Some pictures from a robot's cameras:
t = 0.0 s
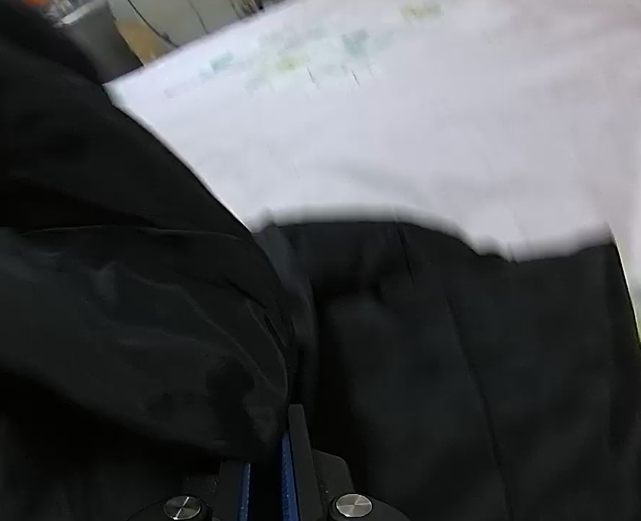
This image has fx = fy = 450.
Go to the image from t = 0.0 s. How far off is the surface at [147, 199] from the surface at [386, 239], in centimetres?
12.5
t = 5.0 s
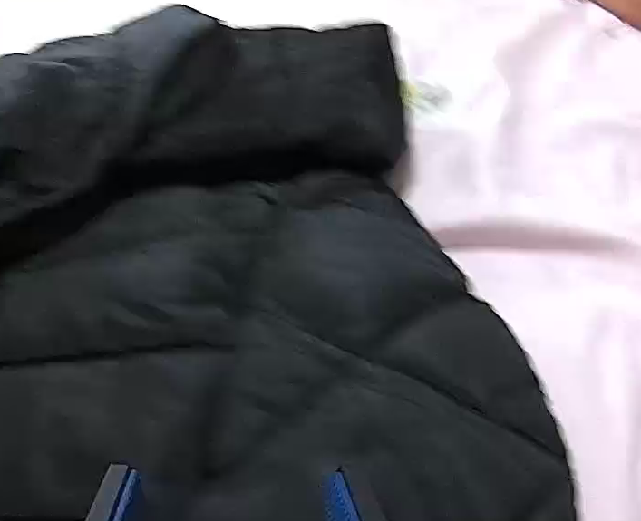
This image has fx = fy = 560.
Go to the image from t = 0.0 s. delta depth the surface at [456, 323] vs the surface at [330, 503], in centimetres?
10.9
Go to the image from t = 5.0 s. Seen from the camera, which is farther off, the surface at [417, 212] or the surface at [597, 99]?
surface at [597, 99]
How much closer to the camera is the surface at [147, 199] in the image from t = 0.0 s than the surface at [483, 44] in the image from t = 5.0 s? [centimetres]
39.2
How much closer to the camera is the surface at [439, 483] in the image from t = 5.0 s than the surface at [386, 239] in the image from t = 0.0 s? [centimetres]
6.3
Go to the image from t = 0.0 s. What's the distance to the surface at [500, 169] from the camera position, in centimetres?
32.4
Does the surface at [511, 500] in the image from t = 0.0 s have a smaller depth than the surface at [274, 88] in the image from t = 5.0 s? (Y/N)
Y
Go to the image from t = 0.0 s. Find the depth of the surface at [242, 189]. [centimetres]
43.5
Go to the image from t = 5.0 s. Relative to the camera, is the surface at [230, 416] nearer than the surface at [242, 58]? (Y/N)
Y
